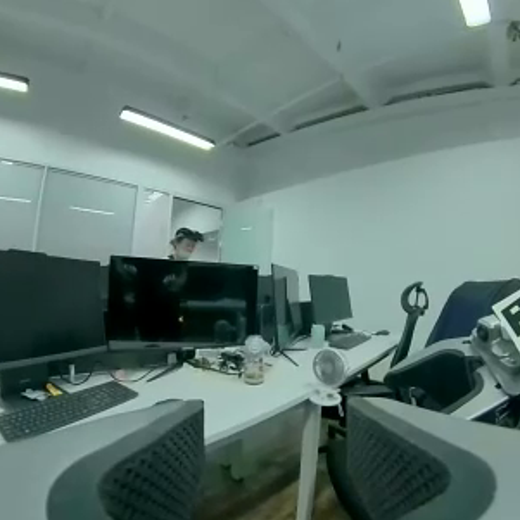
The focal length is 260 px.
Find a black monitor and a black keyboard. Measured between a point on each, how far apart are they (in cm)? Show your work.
Black monitor: pixel (163, 303), depth ≈ 96.7 cm
Black keyboard: pixel (90, 399), depth ≈ 62.3 cm
Difference in the image plane ≈ 27.4 cm
Depth difference = 96.7 - 62.3 = 34.4 cm
Distance = √(difference in the image plane² + depth difference²) = √(27.4² + 34.4²) = 44.0 cm
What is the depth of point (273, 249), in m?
3.832
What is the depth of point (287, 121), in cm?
379.9
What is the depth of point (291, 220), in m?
3.712
